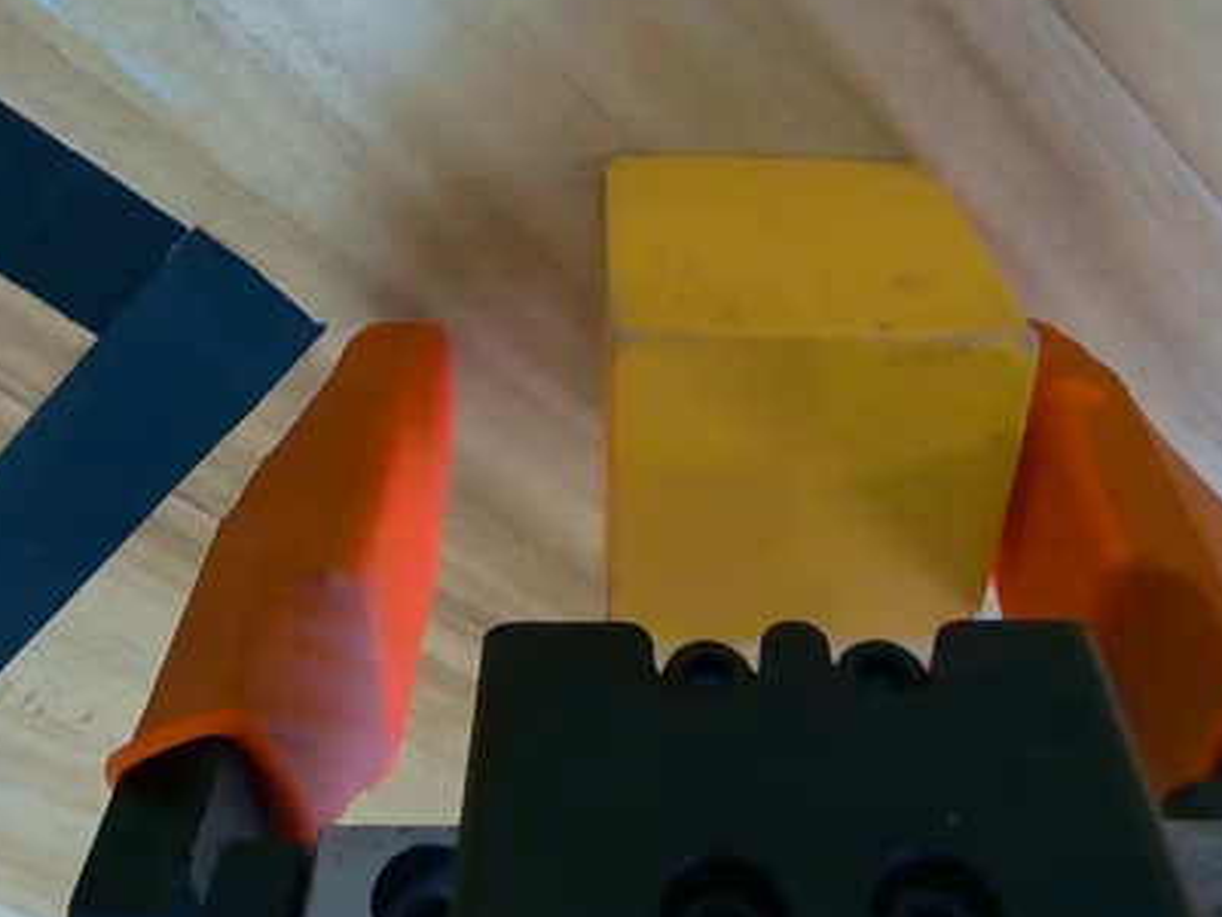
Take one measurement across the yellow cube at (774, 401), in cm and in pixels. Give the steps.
Physical span ≈ 4.0 cm
Opposite edges: (609, 401), (1028, 401)
Span in pixels = 1028 − 609 = 419 px
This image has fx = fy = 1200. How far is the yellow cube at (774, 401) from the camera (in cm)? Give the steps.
Depth = focal length × physical span / span in pixels = 1200 × 4.0 / 419 = 11.5 cm
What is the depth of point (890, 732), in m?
0.07
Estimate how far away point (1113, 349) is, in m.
0.16
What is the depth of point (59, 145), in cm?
13.5
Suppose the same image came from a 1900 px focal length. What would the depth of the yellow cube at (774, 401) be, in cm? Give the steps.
Depth = focal length × physical span / span in pixels = 1900 × 4.0 / 419 = 18.1 cm
